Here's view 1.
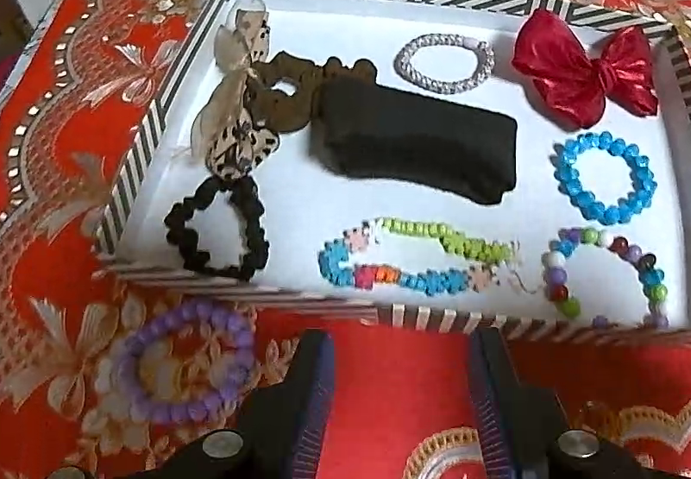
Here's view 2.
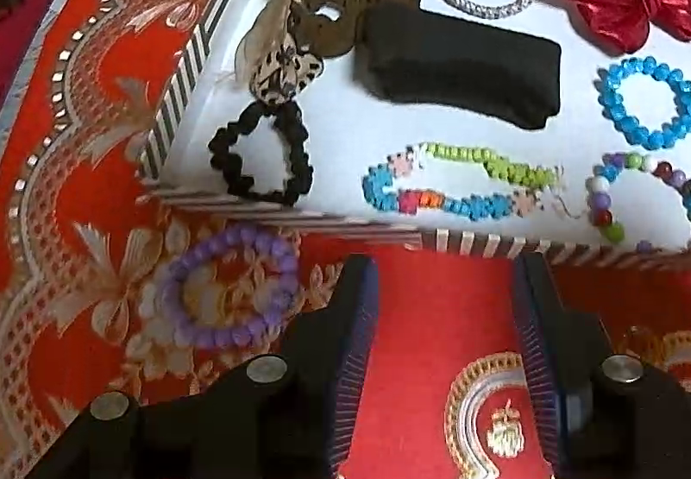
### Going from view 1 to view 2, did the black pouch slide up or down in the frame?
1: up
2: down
1

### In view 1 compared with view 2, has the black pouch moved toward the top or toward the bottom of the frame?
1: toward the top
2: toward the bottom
2

